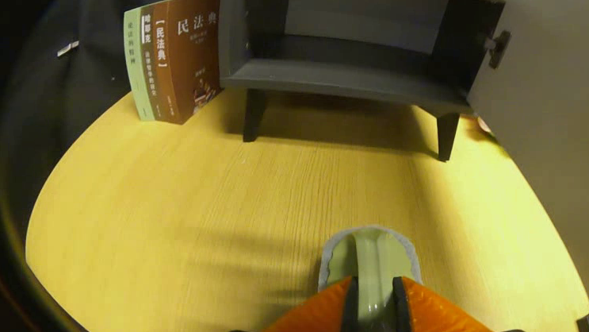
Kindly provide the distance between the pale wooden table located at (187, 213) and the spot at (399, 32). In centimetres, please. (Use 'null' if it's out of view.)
55.7 centimetres
